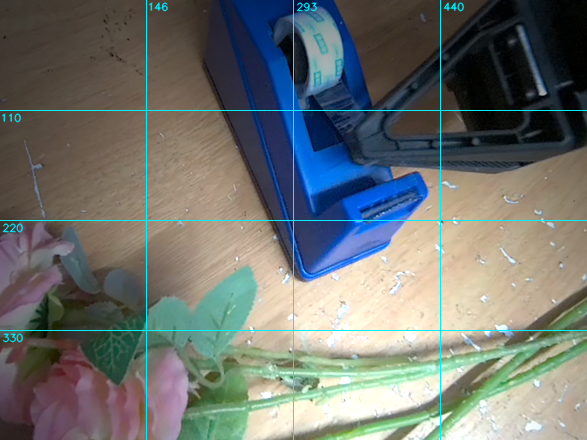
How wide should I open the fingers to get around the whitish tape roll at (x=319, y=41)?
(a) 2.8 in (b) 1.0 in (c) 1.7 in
(b) 1.0 in
